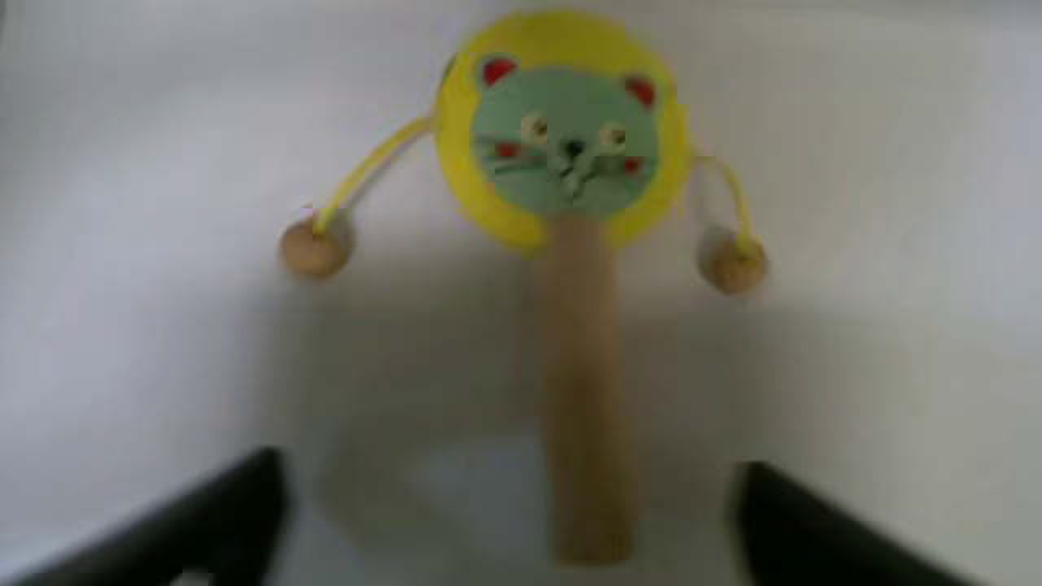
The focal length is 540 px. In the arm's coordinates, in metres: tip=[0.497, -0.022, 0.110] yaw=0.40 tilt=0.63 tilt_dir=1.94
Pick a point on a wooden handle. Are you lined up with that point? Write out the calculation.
Wooden handle: at (580, 399)
Going straight down, the gripper lands at: (519, 452)
Error right in the picture ~ 0.011 m
Error up in the picture ~ 0.011 m
Picture right, in the arm's axes = (cos(yaw), sin(yaw)) = (cos(0.40), sin(0.40)) = (0.921, 0.389)
Picture up, in the arm's axes = (-sin(yaw), cos(yaw)) = (-0.389, 0.921)
Move = error right * picture right + error up * picture up = 0.011 * (0.921, 0.389) + 0.011 * (-0.389, 0.921) = (0.006, 0.014) m
Target = tip + move = (0.497, -0.022) + (0.006, 0.014) = (0.503, -0.008) m
Length of the move = sqrt(0.006**2 + 0.014**2) = 0.015 m
Lined up (within 0.02 m)? 0.015 < 0.02, so yes
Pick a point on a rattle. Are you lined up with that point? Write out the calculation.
Rattle: at (570, 157)
Going straight down, the gripper lands at: (519, 452)
Error right in the picture ~ 0.009 m
Error up in the picture ~ 0.061 m
Picture right, in the arm's axes = (cos(yaw), sin(yaw)) = (cos(0.40), sin(0.40)) = (0.921, 0.389)
Picture up, in the arm's axes = (-sin(yaw), cos(yaw)) = (-0.389, 0.921)
Move = error right * picture right + error up * picture up = 0.009 * (0.921, 0.389) + 0.061 * (-0.389, 0.921) = (-0.015, 0.060) m
Target = tip + move = (0.497, -0.022) + (-0.015, 0.060) = (0.482, 0.038) m
Length of the move = sqrt((-0.015)**2 + 0.060**2) = 0.062 m
Lined up (within 0.02 m)? 0.062 >= 0.02, so no
